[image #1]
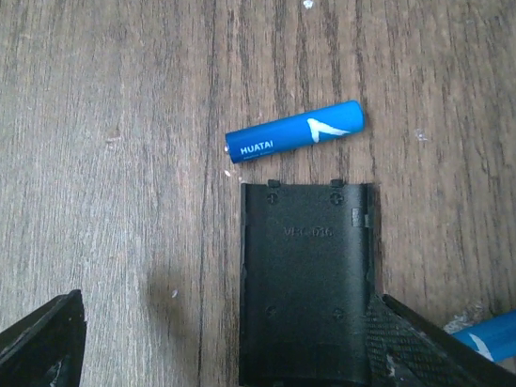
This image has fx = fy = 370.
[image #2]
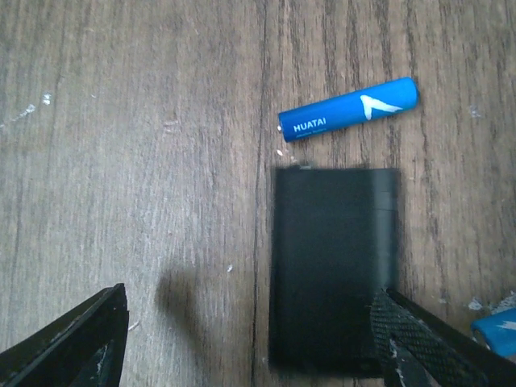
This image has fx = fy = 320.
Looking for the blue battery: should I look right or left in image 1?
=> right
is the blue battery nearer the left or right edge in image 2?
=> right
